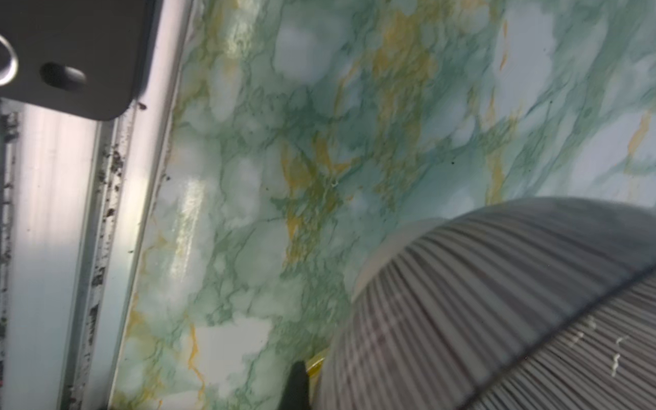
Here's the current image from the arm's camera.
What's the distance from my viewpoint to the spot at column 40, row 199? Measure in cm.
11.5 cm
What's the distance from my viewpoint to the table near column 329, row 98? Measure in cm.
13.1 cm
What's the distance from my viewpoint to the spot at column 475, row 142? Measure in cm.
16.5 cm
What's the distance from my viewpoint to the spot at column 68, row 324? Measure in cm.
14.1 cm
